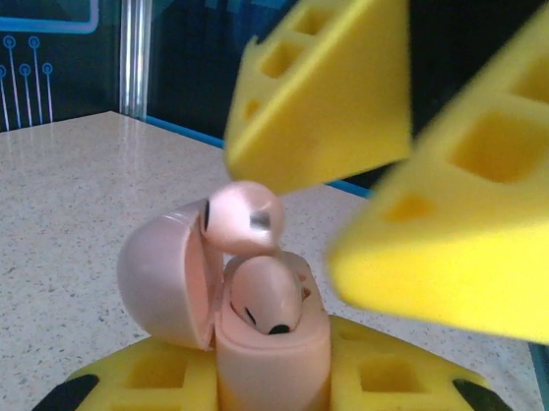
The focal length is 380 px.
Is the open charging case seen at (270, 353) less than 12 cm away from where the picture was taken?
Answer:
yep
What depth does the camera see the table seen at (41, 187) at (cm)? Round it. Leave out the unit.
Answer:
43
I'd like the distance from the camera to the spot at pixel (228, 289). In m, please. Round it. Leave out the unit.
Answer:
0.07
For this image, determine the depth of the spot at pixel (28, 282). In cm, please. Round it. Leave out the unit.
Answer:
30
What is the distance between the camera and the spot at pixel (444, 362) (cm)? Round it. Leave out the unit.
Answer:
7
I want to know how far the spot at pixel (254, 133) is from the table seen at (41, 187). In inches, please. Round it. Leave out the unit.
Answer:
17
